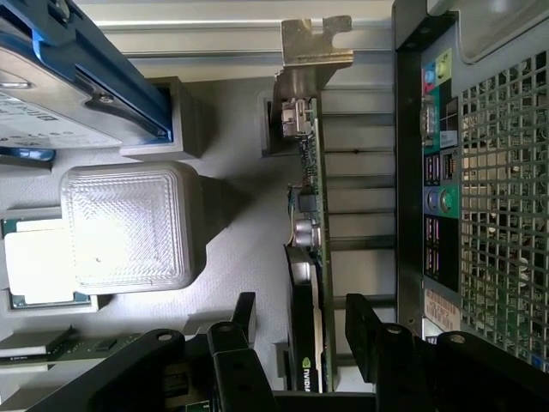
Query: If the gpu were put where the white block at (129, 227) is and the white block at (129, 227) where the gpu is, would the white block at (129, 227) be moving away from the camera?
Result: yes
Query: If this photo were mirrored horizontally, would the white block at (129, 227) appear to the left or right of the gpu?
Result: right
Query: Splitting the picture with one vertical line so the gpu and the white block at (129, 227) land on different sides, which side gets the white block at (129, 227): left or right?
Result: left
